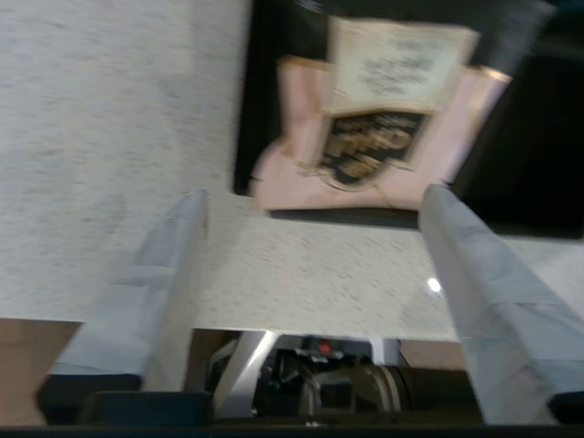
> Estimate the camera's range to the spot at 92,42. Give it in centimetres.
19.6 centimetres
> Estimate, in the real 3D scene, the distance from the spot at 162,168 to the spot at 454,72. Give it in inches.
6.2 inches
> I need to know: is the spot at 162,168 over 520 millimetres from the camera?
no
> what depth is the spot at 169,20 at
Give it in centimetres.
19.7 centimetres
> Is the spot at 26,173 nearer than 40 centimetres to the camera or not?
yes
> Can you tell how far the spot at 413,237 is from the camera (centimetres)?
26.2 centimetres
